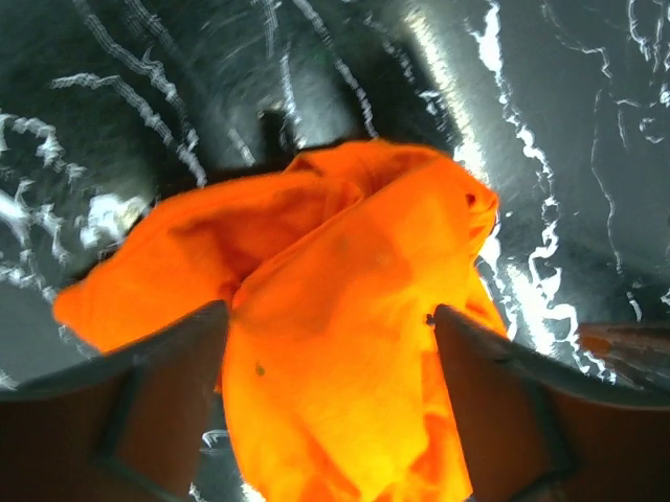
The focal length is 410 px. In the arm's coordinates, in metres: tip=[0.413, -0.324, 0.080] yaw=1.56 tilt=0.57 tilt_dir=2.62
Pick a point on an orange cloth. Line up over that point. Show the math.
Orange cloth: pixel (331, 255)
Spot straight below the gripper: (329, 304)
Error right in the picture ≈ 0.004 m
Error up in the picture ≈ 0.016 m
Picture right, in the arm's axes = (cos(yaw), sin(yaw)) = (cos(1.56), sin(1.56)) = (0.011, 1.000)
Picture up, in the arm's axes = (-sin(yaw), cos(yaw)) = (-1.000, 0.011)
Move = error right × picture right + error up × picture up = 0.004 × (0.011, 1.000) + 0.016 × (-1.000, 0.011) = (-0.016, 0.004) m
New position = tip + move = (0.413, -0.324) + (-0.016, 0.004) = (0.397, -0.320) m
Distance to move = √((-0.016)² + 0.004²) = 0.016 m
Lined up to begin with (within 0.02 m)? 0.016 < 0.02, so yes
